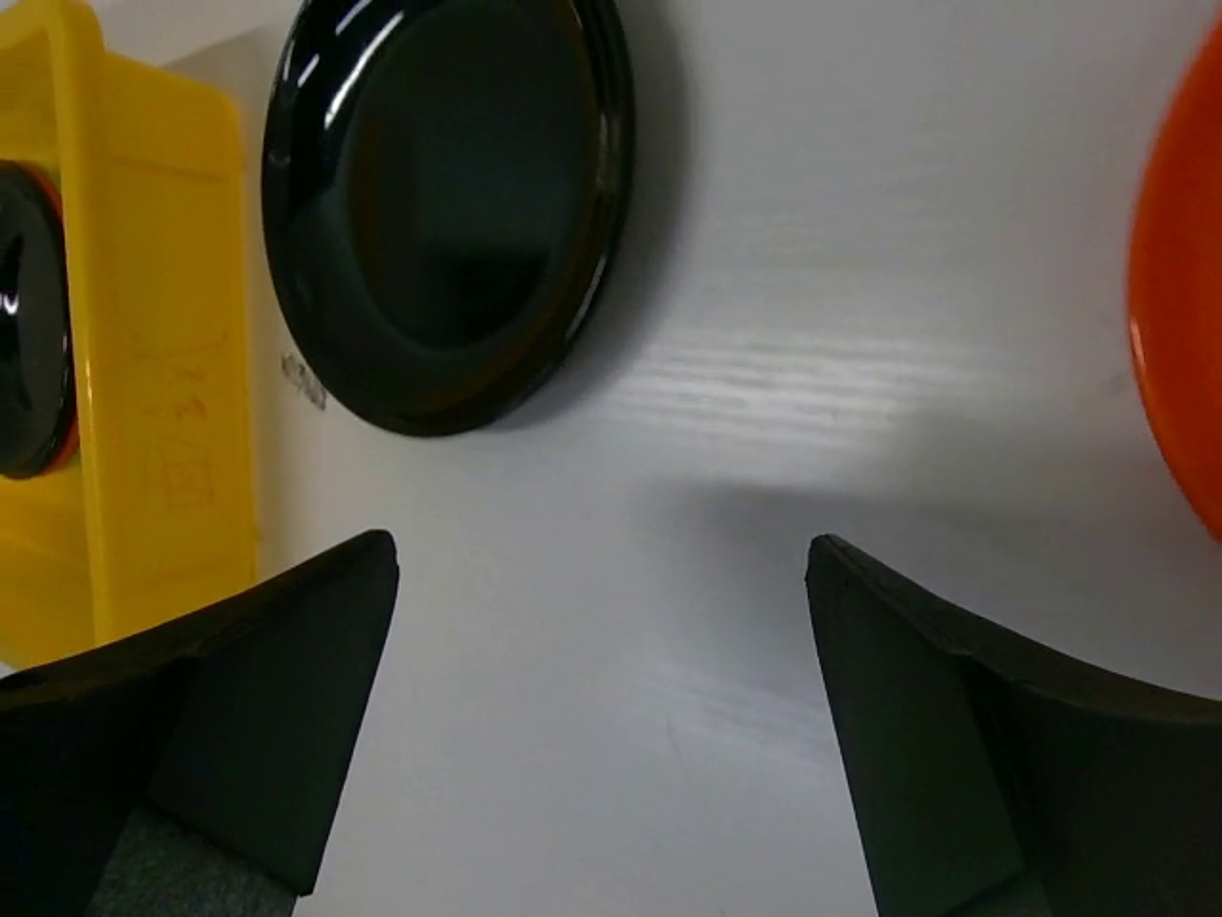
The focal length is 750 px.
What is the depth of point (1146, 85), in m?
0.13
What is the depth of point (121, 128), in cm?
24.4
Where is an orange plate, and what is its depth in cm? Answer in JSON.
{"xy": [1177, 234], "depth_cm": 12.5}
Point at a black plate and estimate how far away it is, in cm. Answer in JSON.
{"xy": [35, 342], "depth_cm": 33.2}
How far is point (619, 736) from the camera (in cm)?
21.2
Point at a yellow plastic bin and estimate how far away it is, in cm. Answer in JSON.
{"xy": [134, 535], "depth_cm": 26.0}
